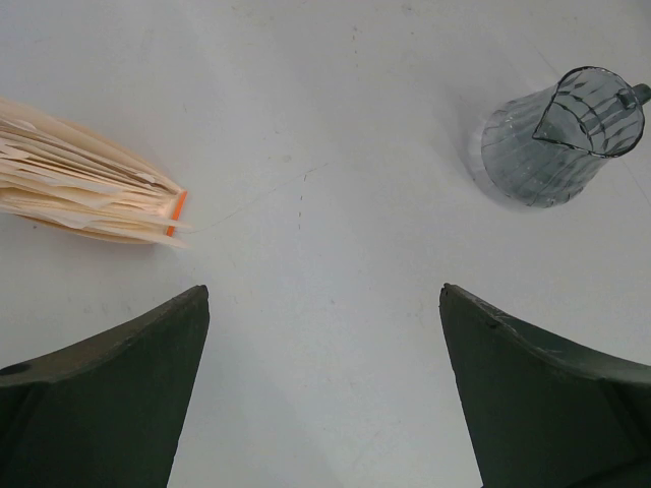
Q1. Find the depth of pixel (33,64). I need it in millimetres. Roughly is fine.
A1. Roughly 352 mm

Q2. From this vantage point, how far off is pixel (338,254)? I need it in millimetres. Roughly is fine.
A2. Roughly 354 mm

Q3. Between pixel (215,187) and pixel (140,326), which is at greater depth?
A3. Pixel (215,187)

